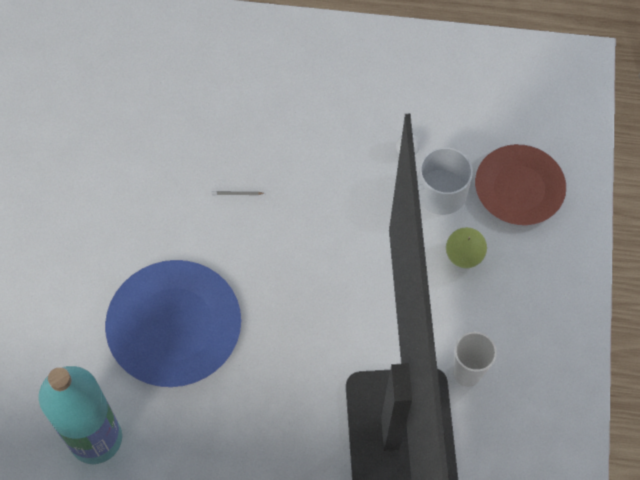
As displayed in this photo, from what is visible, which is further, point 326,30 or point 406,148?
point 326,30

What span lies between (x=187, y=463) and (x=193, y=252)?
1.224 ft

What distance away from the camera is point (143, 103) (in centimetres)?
220.7

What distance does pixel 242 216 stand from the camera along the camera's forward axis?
6.926ft

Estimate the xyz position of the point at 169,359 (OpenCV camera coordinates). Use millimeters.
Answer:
(-252, 200, 1994)

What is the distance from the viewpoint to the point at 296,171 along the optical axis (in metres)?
2.149

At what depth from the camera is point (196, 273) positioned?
2051mm

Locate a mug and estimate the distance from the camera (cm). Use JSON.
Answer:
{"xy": [444, 180], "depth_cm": 213.9}

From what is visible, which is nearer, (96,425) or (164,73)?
(96,425)

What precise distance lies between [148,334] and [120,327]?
0.159 ft

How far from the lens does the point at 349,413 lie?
1.951 meters

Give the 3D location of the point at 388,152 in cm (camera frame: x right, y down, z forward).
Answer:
(12.4, -15.9, 216.7)

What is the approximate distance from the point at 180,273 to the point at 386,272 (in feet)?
1.166

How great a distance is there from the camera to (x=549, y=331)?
6.639 feet

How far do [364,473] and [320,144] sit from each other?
2.008 ft

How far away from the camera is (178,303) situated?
203.6 cm

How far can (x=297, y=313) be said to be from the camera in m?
2.034

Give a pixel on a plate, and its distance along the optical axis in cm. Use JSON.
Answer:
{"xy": [173, 323], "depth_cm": 202.1}

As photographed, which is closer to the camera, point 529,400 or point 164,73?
point 529,400
